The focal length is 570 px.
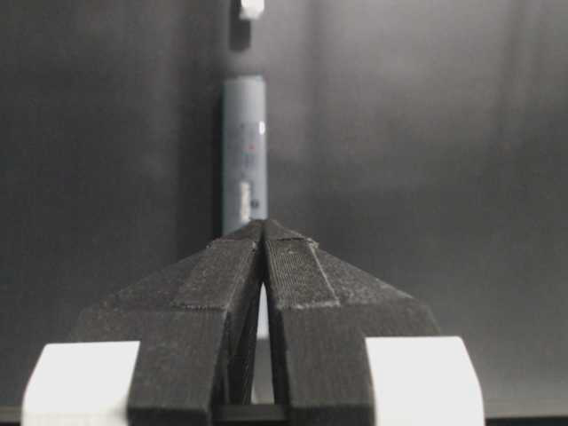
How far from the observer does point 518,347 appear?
32.7cm

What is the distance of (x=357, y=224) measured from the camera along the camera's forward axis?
312 mm

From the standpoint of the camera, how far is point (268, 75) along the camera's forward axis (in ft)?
1.01

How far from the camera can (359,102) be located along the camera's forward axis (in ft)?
1.03

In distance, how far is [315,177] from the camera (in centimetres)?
30.9

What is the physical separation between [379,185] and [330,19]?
9.5cm

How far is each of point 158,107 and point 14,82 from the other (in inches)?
2.92

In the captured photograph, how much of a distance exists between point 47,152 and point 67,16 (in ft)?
0.23

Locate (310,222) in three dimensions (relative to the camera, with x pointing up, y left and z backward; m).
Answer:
(-0.007, -0.020, -0.308)

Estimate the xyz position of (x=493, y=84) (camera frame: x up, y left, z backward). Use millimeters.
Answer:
(71, -125, -320)

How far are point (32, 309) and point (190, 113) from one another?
13.1 centimetres

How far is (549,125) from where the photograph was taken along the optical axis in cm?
32.5

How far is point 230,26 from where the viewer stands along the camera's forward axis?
0.990 ft

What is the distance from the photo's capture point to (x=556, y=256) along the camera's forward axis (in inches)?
12.86

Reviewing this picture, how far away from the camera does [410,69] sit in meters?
0.32

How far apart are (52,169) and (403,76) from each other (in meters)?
0.20

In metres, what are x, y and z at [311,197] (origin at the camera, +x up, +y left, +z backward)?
(0.007, -0.021, -0.308)

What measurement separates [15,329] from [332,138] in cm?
19.6
